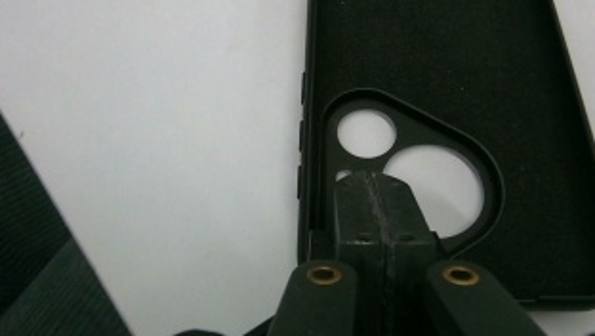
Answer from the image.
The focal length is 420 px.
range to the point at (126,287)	113 mm
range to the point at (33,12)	156 mm
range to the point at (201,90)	137 mm
